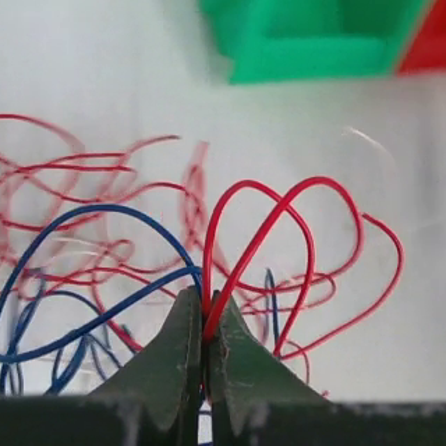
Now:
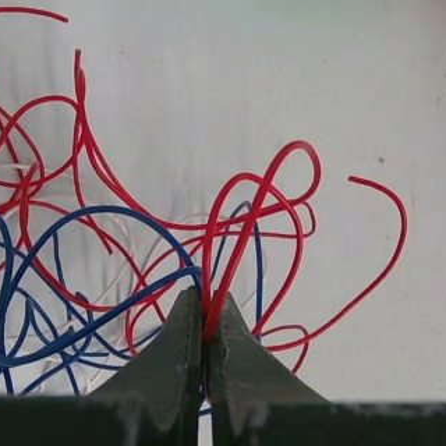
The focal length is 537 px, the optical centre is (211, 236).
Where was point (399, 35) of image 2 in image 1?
[361, 125]
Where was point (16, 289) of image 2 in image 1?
moved
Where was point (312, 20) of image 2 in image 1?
[287, 113]
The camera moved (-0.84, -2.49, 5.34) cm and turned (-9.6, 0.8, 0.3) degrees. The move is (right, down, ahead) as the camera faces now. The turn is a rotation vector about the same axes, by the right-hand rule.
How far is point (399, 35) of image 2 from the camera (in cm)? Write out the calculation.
Match in image 1: (361, 125)
Lens distortion: small
Corrected for the turn = (361, 125) rotated by (9.6, -0.8, -0.3) degrees = (359, 27)
Disparity in x = 359 - 399 = -40 px
Pixels from centre = 359 - 211 = 148 px
Depth = (focal length * move right - pixels from centre * move ahead) / disparity = (537 * (-0.84) - 148 * 5.34) / (-40) = (-451.08 - 790.32) / (-40) = -1241.4 / (-40) = 31.0 cm
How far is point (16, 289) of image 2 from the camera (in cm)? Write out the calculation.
Match in image 1: it moved, so can't triangulate
Depth ~ 23.4 cm
